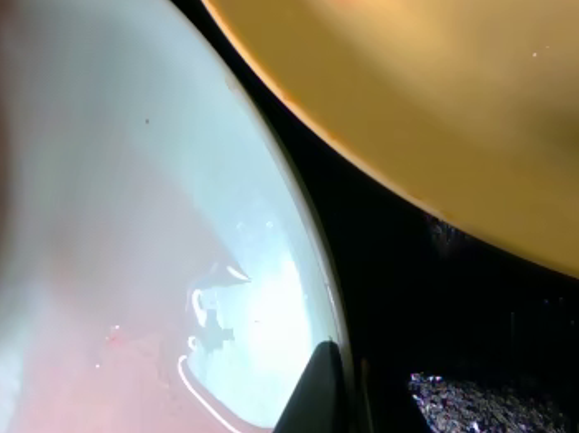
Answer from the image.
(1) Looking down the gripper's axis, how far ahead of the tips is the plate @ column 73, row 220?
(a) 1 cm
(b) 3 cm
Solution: (b)
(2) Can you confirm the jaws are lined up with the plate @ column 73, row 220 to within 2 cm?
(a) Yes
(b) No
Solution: (b)
